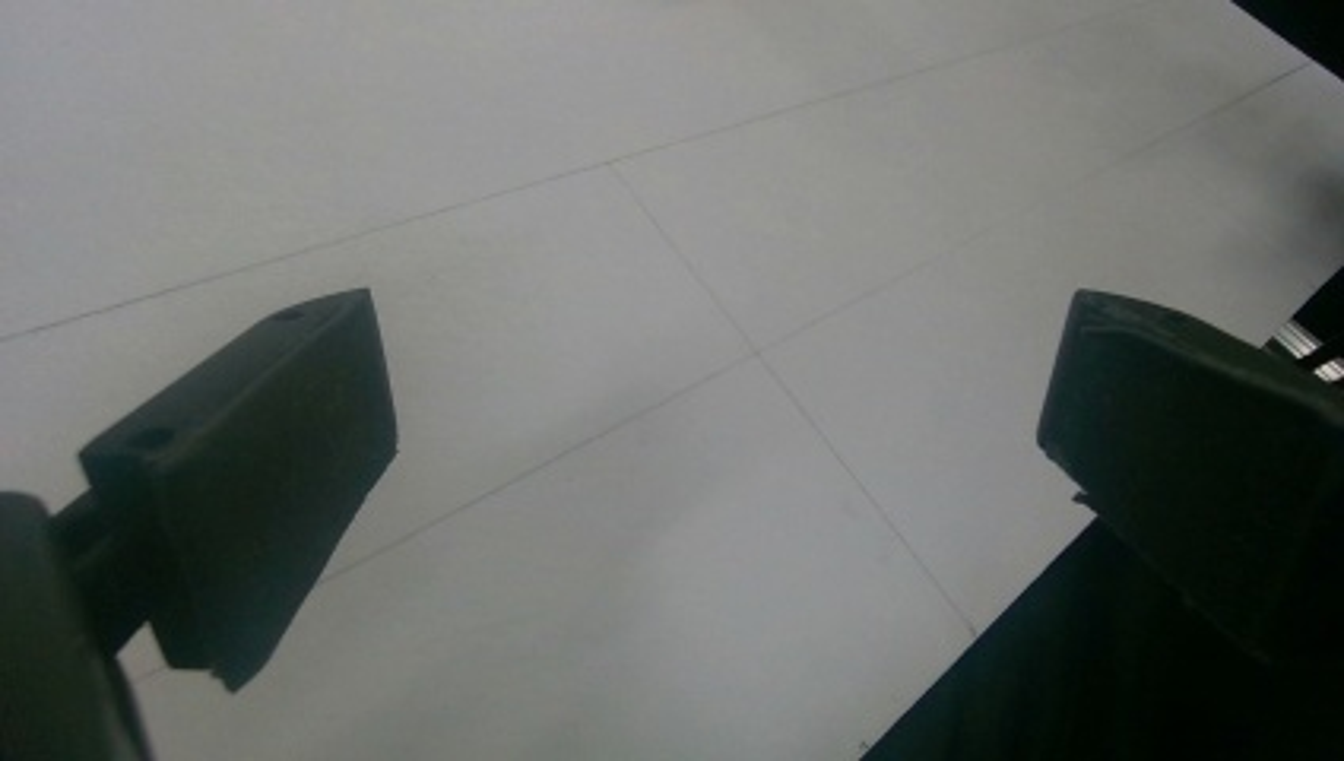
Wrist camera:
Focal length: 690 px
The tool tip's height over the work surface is 9.3 cm.
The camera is 17.9 cm above the work surface.
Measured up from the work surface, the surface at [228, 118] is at 0.0 cm.
